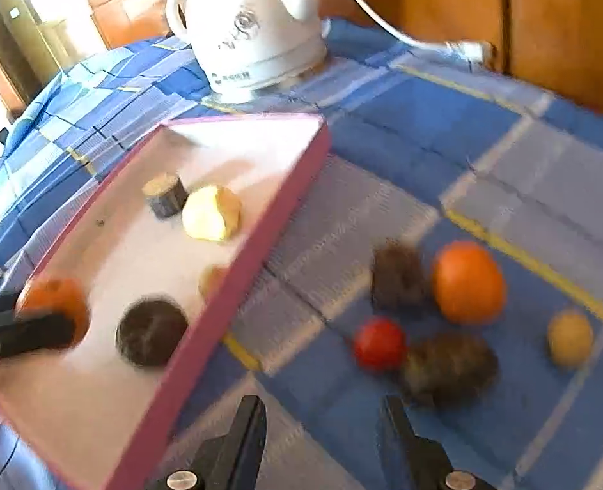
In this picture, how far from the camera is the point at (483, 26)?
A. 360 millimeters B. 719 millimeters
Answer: A.
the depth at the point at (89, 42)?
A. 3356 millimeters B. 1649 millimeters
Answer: A.
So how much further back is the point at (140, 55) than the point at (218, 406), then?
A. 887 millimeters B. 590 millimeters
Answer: B.
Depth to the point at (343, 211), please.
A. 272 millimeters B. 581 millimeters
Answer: A.
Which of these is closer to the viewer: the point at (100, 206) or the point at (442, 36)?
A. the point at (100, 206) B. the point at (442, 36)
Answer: A.
